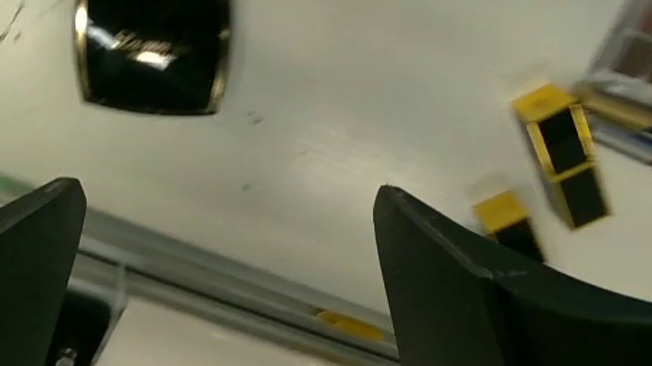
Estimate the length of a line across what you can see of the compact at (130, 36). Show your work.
Real span: about 6.6 cm
Opposite edges: (74, 31), (230, 45)
Span in the image = sqrt((230 - 74)^2 + (45 - 31)^2) = 157 px
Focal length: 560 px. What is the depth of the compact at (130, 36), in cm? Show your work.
Distance from the camera = focal length * real span / span in the image = 560 * 6.6 / 157 = 23.5 cm
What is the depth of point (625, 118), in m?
0.271
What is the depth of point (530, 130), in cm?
26.3
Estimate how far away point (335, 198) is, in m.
0.297
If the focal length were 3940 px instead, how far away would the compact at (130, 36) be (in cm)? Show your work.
Distance from the camera = focal length * real span / span in the image = 3940 * 6.6 / 157 = 165.6 cm
